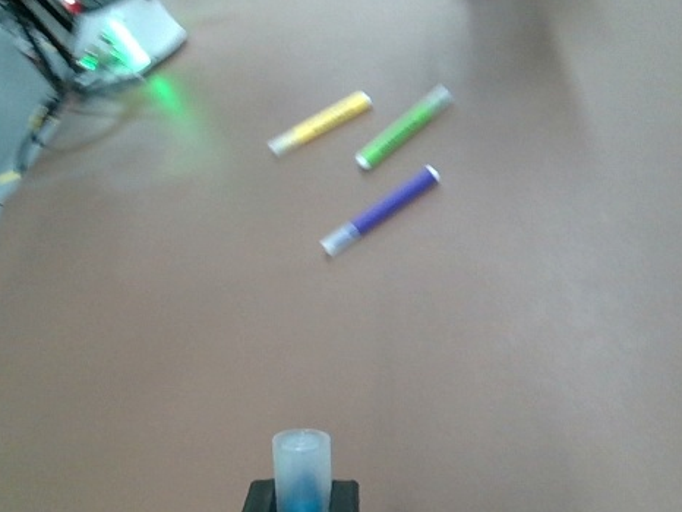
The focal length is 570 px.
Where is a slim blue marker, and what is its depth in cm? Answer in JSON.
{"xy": [359, 226], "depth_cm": 54.3}
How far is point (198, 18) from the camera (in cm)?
112.4
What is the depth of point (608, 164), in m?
0.485
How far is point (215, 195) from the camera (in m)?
0.689
